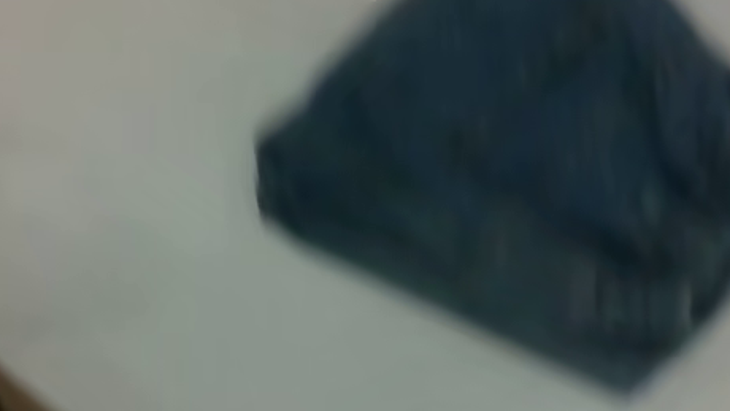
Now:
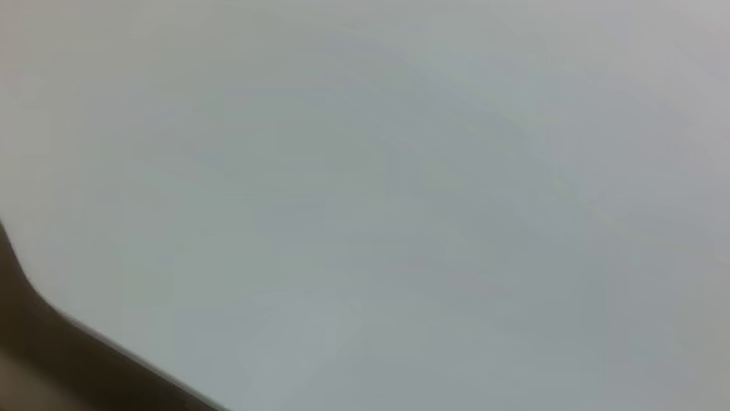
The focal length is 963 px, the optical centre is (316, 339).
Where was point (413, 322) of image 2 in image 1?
out of view
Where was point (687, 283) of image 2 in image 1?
out of view
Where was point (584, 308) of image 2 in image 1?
out of view
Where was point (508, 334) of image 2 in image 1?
out of view
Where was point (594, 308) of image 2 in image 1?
out of view
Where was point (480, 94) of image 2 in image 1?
out of view
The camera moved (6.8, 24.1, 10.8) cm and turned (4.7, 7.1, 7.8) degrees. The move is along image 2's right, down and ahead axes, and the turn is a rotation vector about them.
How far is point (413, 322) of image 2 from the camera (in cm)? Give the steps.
In image 1: out of view, so can't triangulate
Depth by eye ~ 38.5 cm
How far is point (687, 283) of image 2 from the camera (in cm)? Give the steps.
In image 1: out of view, so can't triangulate
Depth by eye ~ 38.0 cm
